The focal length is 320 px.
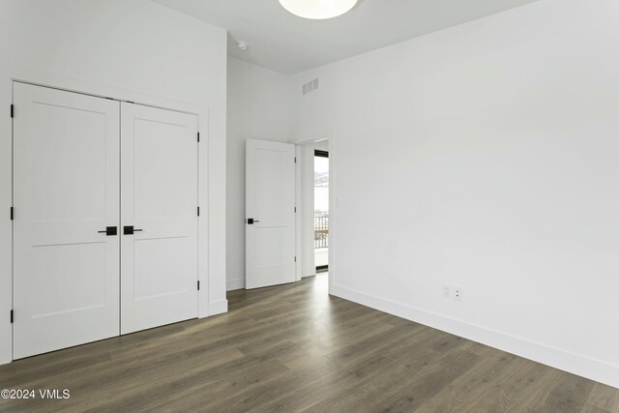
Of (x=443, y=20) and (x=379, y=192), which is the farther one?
(x=379, y=192)

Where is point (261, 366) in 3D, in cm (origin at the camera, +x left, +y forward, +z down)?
(37, 244, 123)

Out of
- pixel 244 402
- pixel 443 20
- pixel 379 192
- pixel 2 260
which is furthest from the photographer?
pixel 379 192

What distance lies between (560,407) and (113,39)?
14.7 ft

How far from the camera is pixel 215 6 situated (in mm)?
3082

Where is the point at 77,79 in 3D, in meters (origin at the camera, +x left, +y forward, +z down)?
(1.99, 2.72, -1.09)

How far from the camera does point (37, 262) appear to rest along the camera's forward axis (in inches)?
101

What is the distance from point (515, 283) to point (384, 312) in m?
1.42

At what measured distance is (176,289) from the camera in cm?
331

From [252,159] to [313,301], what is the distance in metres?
2.12

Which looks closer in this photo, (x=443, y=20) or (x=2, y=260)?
(x=2, y=260)

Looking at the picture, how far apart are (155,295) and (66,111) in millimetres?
1836

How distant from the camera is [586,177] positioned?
241 centimetres

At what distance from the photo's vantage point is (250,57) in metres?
4.32

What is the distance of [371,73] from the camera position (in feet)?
12.8

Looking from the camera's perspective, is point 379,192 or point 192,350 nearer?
point 192,350

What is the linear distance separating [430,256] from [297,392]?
1.96 m

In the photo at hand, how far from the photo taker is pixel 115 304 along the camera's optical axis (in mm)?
2938

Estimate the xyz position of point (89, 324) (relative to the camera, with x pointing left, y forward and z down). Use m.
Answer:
(1.95, 2.81, 1.05)

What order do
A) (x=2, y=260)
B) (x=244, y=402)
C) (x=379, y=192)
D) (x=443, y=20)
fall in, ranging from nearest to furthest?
(x=244, y=402)
(x=2, y=260)
(x=443, y=20)
(x=379, y=192)

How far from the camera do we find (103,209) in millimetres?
2865

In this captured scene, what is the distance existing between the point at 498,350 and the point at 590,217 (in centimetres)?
133

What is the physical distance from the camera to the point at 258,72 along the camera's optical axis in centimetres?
468
